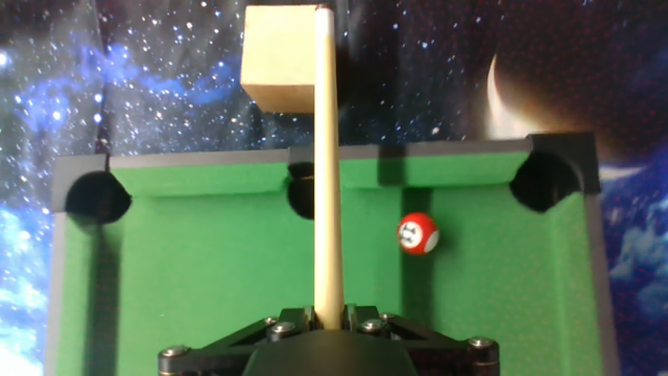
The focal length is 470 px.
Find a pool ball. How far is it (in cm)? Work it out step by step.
Pixel: (419, 230)
Edges: (397, 233), (438, 233)
Size in pixels = 438 - 397 = 41 px
Actual size ≈ 2.4 cm
Depth = focal length * actual size / size in pixels = 470 * 2.4 / 41 = 27.5 cm
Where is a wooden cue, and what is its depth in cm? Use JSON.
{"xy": [328, 307], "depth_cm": 16.6}
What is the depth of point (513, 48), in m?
0.366
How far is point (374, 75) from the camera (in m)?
0.375
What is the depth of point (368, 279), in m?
0.296
